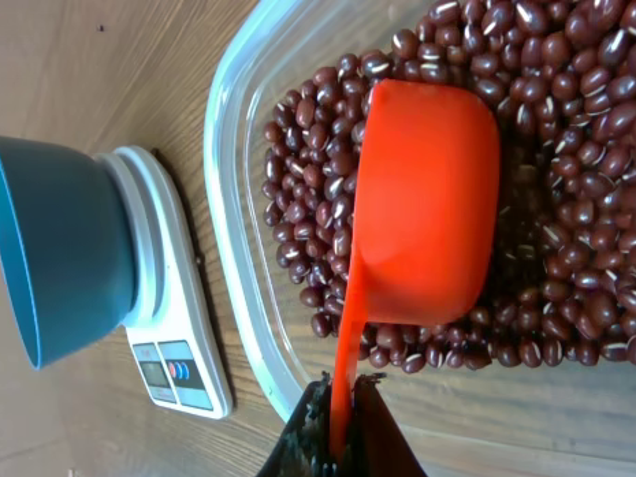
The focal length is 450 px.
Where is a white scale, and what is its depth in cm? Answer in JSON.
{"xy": [167, 323], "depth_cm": 33.3}
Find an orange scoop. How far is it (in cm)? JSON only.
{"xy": [426, 200], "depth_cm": 9.3}
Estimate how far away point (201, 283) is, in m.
0.33
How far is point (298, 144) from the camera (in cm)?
13.3
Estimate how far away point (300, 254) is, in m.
0.14
